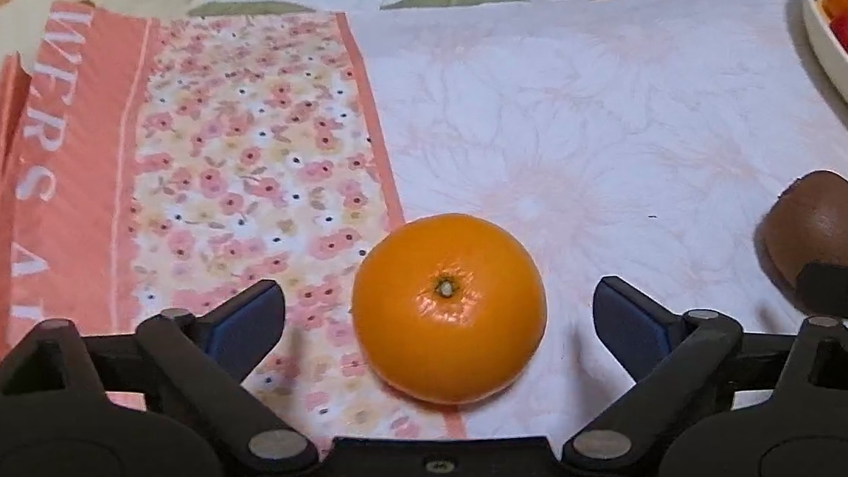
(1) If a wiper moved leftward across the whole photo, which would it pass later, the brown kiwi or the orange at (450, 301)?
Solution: the orange
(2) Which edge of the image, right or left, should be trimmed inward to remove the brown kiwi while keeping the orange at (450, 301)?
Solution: right
